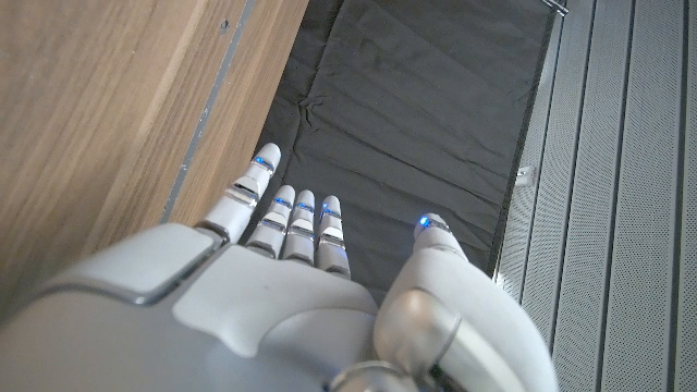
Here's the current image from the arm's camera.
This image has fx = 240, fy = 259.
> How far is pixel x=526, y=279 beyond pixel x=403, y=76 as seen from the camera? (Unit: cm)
roughly 68.8 centimetres
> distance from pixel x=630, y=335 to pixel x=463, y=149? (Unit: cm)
roughly 103.5 centimetres
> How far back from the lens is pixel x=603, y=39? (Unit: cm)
roughly 148.0 centimetres
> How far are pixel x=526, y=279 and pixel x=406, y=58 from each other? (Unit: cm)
roughly 143.2 centimetres
